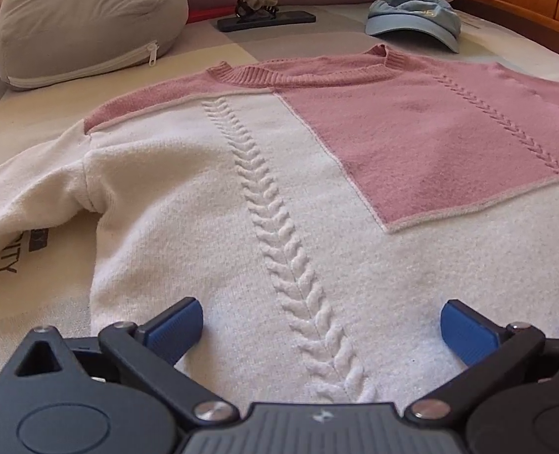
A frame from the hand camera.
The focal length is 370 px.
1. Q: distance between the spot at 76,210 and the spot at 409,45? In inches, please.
19.3 inches
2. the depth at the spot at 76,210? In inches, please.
7.6 inches
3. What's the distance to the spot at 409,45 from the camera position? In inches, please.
18.7 inches
